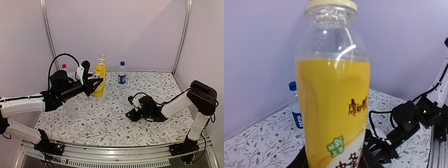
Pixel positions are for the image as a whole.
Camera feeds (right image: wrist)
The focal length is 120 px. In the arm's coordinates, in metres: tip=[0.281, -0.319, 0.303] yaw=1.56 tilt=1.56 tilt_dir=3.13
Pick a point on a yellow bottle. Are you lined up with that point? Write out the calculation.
Yellow bottle: pixel (332, 112)
Where the gripper would land if it went straight down: (335, 142)
Gap right in the image: about -0.001 m
Gap up in the image: about -0.024 m, ignoring height (the point only appears above the landing spot because of the viewpoint)
Image right, in the arm's axes = (cos(yaw), sin(yaw)) = (cos(1.56), sin(1.56)) = (0.011, 1.000)
Image up, in the arm's axes = (-sin(yaw), cos(yaw)) = (-1.000, 0.011)
Move = gap right * image right + gap up * image up = -0.001 * (0.011, 1.000) + (-0.024) * (-1.000, 0.011) = (0.024, -0.001) m
Target = tip + move = (0.281, -0.319) + (0.024, -0.001) = (0.305, -0.320) m
Length of the move = sqrt(0.024^2 + (-0.001)^2) = 0.024 m
Lined up (within 0.02 m)? 0.024 >= 0.02, so no
